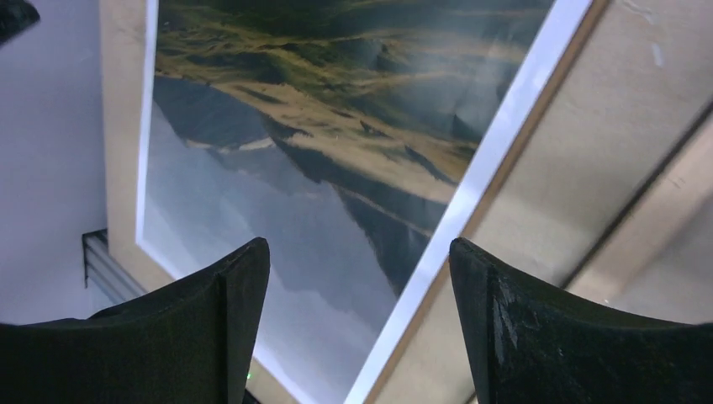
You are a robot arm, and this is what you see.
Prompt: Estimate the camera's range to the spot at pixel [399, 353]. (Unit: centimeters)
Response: approx. 24.9 cm

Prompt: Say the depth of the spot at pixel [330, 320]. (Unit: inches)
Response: approx. 10.9 in

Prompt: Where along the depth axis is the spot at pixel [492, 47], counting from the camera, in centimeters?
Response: approx. 17.0 cm

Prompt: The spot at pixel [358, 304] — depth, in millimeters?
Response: approx. 256 mm

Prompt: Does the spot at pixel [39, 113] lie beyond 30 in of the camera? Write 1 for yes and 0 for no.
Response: 0

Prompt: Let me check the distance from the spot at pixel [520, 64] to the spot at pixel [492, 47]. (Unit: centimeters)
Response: approx. 1.5 cm

